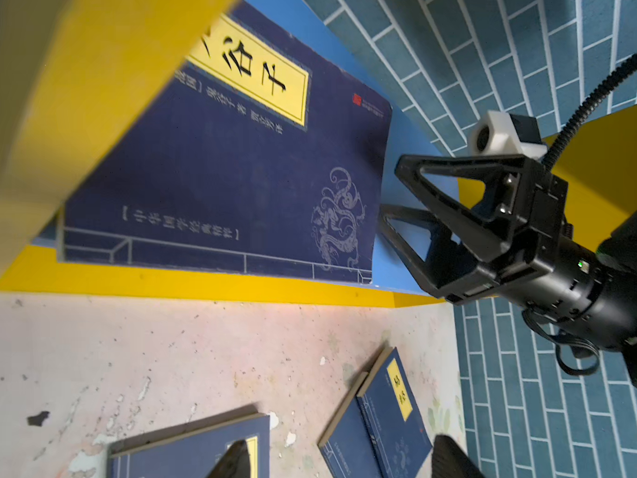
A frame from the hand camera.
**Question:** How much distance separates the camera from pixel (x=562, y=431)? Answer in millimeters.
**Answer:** 633

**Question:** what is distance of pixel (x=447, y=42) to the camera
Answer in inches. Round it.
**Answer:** 19

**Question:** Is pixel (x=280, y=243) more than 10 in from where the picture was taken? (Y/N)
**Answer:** N.

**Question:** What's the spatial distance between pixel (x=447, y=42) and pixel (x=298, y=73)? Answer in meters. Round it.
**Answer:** 0.39

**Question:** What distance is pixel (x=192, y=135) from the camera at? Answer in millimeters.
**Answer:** 147

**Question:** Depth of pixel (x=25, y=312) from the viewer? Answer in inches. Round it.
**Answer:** 8

